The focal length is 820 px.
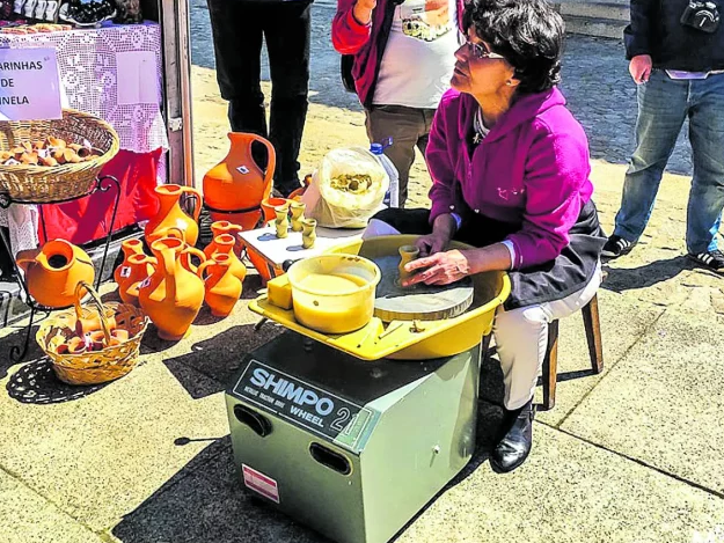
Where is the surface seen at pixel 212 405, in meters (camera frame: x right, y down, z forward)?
(-0.54, 0.48, 2.97)

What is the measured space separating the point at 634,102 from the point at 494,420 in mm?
5368

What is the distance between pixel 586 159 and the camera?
2480mm

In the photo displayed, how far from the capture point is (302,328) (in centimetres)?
217

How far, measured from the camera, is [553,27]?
2.37 metres

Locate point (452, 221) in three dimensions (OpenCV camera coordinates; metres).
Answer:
(0.29, -0.16, 2.67)

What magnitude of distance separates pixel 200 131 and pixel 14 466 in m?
4.08

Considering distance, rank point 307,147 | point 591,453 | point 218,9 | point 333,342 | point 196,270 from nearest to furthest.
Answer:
point 333,342, point 591,453, point 196,270, point 218,9, point 307,147

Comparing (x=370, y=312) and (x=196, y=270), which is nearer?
(x=370, y=312)

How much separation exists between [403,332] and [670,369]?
156 cm

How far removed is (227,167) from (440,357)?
1.86 meters

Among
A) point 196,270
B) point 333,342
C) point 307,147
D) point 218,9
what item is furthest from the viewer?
point 307,147

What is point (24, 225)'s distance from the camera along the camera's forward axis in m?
3.33

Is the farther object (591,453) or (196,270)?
(196,270)

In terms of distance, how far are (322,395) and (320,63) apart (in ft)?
23.4

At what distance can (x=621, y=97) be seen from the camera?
25.0 feet

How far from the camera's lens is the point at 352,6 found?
10.7ft

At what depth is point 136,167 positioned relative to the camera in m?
3.86

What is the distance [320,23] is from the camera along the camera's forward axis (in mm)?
10493

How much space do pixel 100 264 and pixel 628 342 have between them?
2.34 metres

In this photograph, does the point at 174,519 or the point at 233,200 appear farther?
the point at 233,200

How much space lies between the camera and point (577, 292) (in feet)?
8.51

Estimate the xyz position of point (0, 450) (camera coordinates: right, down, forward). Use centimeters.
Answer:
(-118, 59, 273)
